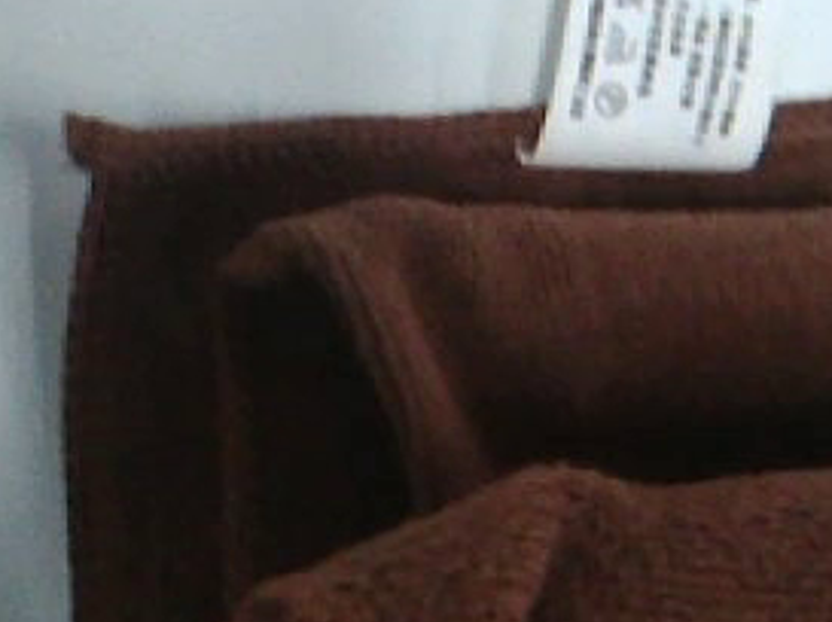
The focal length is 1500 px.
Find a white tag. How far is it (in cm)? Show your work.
Location: (653, 32)
Edge pixels: (550, 24), (763, 66)
Apparent span = √((763 − 550)² + (66 − 24)²) = 217 px
Physical span ≈ 2.8 cm
Distance from the camera = focal length × physical span / apparent span = 1500 × 2.8 / 217 = 19.4 cm
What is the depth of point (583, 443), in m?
0.17
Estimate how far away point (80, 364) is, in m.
0.17
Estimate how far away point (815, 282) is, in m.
0.18
